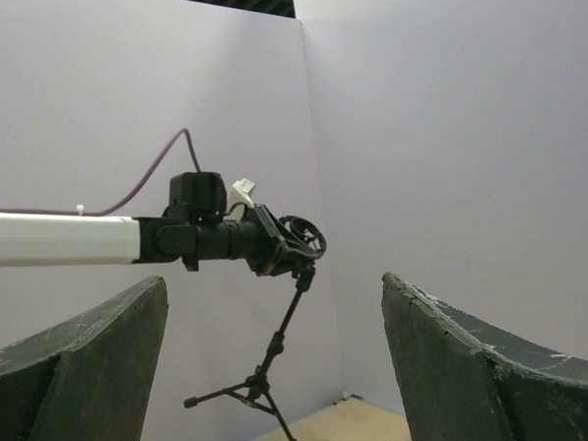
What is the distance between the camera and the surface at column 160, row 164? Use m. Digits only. 0.823
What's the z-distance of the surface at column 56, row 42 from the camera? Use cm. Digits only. 72.8
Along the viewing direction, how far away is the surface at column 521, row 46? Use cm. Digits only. 65.2
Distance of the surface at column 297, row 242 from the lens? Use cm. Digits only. 66.8
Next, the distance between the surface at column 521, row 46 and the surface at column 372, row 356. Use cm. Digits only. 66.2
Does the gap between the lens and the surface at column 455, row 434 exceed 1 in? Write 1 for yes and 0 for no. 1
